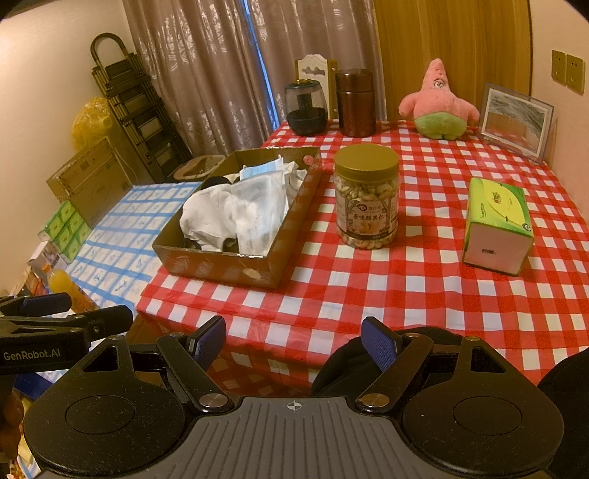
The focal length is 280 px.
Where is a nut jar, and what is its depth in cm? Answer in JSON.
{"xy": [367, 195], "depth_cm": 34.8}
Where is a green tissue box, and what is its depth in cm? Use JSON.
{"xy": [497, 228], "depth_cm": 27.7}
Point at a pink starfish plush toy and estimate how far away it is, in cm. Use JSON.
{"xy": [437, 106], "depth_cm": 56.4}
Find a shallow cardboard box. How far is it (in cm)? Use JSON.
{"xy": [220, 263], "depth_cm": 37.4}
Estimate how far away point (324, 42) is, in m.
1.277
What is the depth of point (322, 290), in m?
0.369
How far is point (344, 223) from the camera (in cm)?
40.5
